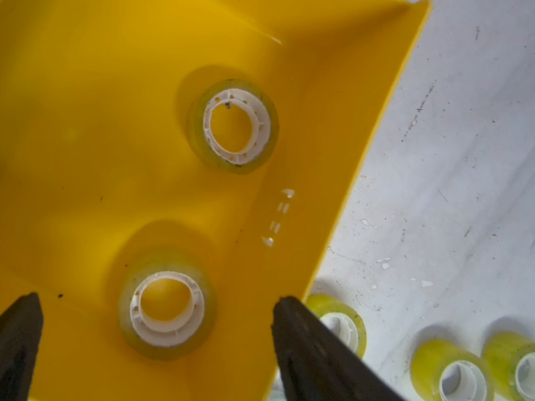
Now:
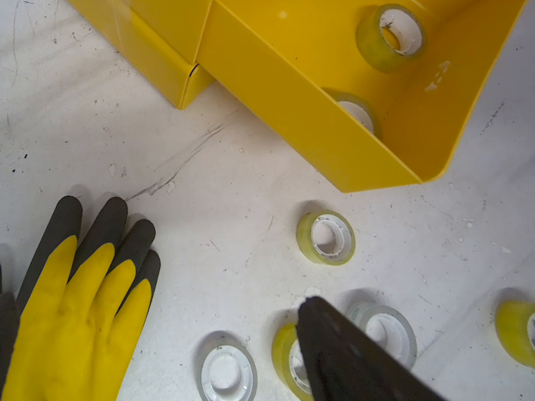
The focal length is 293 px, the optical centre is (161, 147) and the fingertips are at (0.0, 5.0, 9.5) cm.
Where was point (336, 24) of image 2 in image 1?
[155, 113]
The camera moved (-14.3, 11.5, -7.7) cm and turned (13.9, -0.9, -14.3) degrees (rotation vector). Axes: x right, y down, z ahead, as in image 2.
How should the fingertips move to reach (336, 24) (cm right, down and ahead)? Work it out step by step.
In image 1: (155, 113)
Lens distortion: small
Without the rotation = (155, 113) rotated by (-13.9, 0.9, 14.3) degrees = (159, 184)
Disparity in x = 159 - 336 = -177 px
Pixels from centre = 159 - 161 = -2 px
Depth = (focal length * move right - pixels from centre * move ahead) / disparity = (293 * (-14.3) - (-2) * (-7.7)) / (-177) = (-4189.9 - 15.4) / (-177) = -4205.3 / (-177) = 23.8 cm
Right of the camera ~ 14.3 cm
Down from the camera ~ -9.3 cm
From the fingertips = (right, down, depth) - fingertips = (14.3, -9.3, 23.8) - (0.0, 5.0, 9.5) = (14.3, -14.3, 14.3) cm
Would closing now pinch that exact spot? no
